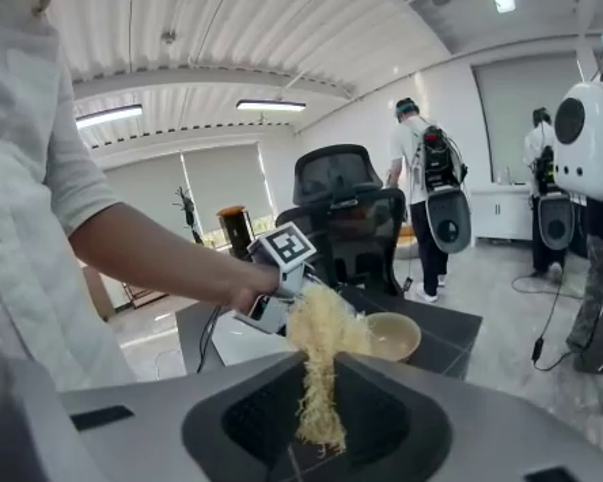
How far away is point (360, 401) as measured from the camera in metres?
0.070

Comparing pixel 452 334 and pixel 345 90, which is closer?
pixel 452 334

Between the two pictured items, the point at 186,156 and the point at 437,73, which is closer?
the point at 437,73

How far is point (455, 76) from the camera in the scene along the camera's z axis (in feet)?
6.665

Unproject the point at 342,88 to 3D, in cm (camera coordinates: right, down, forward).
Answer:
(69.4, -279.5, 322.9)

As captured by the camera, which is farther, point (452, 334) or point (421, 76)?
point (421, 76)

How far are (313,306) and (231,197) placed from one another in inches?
175.76

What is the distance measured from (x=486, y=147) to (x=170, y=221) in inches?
209.06

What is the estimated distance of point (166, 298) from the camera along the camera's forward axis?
3148mm

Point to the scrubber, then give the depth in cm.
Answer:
(319, 344), 10.9 cm

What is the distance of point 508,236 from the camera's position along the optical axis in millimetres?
1828

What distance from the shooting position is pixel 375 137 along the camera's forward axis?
3383 mm

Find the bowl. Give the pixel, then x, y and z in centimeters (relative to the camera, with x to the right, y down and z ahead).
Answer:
[393,338], at (16.6, 18.0, 32.9)

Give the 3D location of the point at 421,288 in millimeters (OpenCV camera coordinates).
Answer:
(1111, 440, 1677)

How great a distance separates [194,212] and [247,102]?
2058mm

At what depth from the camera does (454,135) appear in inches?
92.74

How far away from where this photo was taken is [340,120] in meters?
3.840

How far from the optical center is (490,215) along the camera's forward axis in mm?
1972

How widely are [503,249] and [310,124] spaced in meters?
4.484
